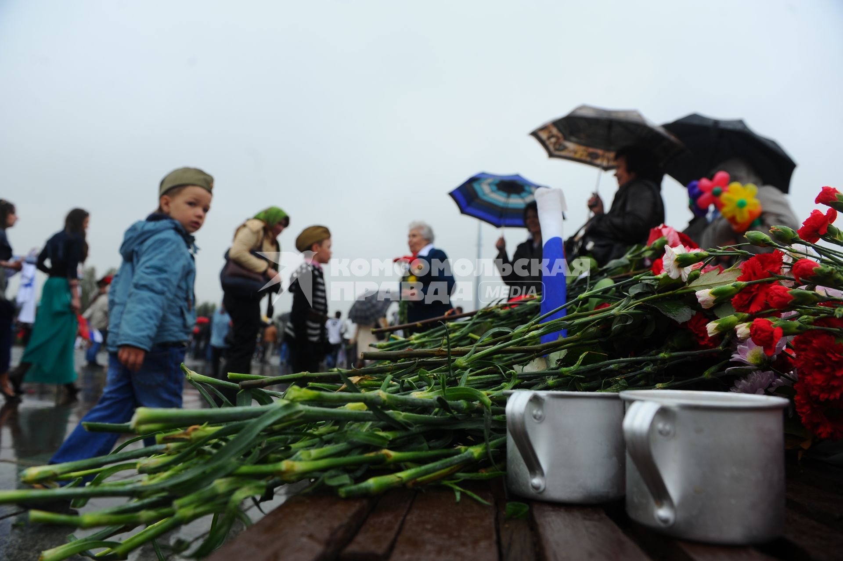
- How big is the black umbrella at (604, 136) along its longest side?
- About 1.05 m.
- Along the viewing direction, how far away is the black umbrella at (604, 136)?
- About 4.88 m.
